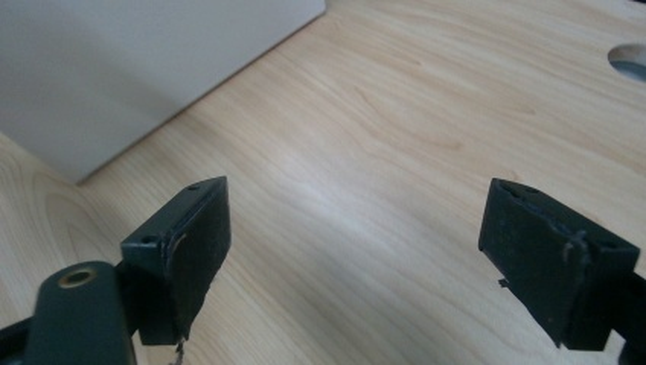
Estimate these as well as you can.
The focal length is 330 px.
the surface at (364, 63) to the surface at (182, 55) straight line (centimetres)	15
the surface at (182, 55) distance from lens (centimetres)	25
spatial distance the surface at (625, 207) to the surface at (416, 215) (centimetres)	12
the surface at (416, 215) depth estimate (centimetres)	21
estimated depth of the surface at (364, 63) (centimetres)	29
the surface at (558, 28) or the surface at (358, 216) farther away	surface at (558, 28)
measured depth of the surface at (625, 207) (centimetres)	20
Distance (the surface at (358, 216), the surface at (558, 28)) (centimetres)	27
